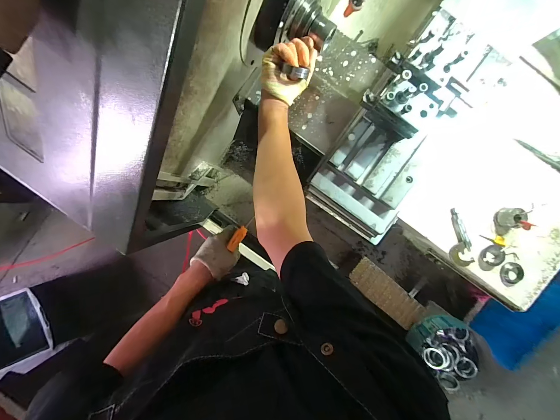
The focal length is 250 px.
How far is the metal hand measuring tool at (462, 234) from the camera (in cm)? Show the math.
Edges: (453, 208), (463, 266)
Physical size across the view ~ 15.0 cm
Apparent size = sqrt((463 - 453)**2 + (266 - 208)**2) = 59 px
Distance from the camera = focal length * physical size / apparent size = 250 * 15.0 / 59 = 63.6 cm
